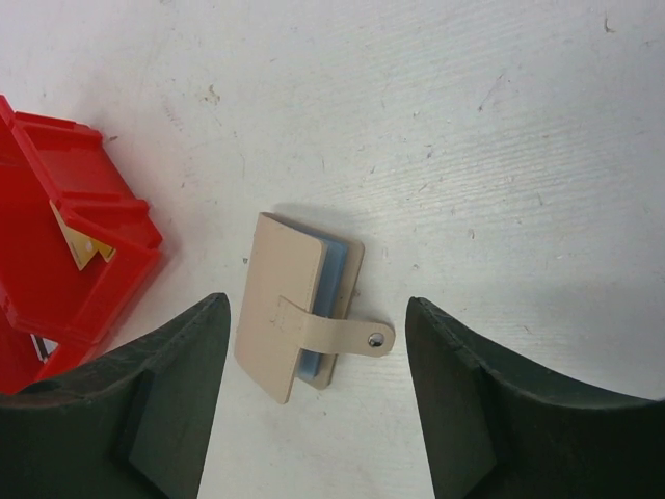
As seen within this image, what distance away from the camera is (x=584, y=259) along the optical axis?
224 mm

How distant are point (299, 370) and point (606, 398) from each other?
0.25 m

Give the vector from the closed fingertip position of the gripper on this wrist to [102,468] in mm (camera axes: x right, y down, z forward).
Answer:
(-27, 13, -87)

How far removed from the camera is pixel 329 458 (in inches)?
12.21

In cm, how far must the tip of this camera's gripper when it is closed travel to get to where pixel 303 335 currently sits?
12.0

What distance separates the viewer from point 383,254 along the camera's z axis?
0.915ft

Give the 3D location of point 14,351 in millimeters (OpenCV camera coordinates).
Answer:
(-330, 106, 457)

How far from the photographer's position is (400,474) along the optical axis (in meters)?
0.28

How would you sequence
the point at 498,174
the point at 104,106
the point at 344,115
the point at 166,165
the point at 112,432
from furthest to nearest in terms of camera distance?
the point at 104,106
the point at 166,165
the point at 344,115
the point at 498,174
the point at 112,432

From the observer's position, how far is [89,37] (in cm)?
40.8

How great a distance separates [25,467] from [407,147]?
244 mm

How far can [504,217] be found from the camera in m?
0.24

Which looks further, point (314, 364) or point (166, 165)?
point (166, 165)

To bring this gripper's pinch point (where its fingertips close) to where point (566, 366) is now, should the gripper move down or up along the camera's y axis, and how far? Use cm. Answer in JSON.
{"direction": "down", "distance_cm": 4.2}

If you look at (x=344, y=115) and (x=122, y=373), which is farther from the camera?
(x=344, y=115)

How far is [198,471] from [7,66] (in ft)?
1.83

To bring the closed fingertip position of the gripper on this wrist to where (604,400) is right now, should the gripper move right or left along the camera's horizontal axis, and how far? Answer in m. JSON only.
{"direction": "right", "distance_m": 0.045}

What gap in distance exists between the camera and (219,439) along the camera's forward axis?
0.36 metres

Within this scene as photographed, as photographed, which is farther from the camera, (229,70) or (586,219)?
(229,70)

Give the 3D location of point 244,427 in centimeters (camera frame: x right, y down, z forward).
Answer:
(-6.8, 13.9, 34.9)

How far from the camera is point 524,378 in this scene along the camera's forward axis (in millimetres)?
80

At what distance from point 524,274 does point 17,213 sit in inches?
17.50

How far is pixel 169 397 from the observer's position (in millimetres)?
89

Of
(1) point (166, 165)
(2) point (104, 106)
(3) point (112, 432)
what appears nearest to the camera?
(3) point (112, 432)

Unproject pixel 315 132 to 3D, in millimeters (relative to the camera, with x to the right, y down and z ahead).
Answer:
(-11, -77, 296)

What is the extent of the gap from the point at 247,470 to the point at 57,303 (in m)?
0.22

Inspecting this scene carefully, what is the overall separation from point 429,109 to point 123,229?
0.24m
